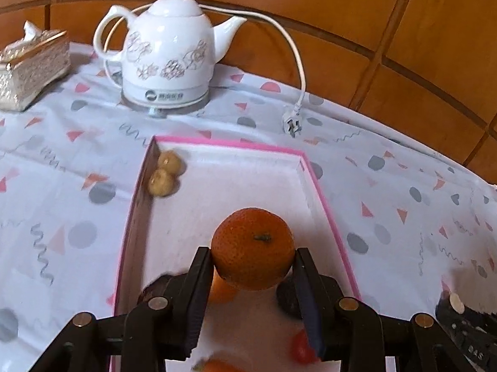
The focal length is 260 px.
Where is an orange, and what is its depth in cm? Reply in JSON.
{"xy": [253, 248], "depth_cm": 10.3}
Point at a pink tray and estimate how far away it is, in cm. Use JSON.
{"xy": [328, 220], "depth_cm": 25.2}
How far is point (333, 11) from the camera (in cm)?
37.2
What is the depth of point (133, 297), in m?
0.174
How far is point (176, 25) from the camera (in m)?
0.292
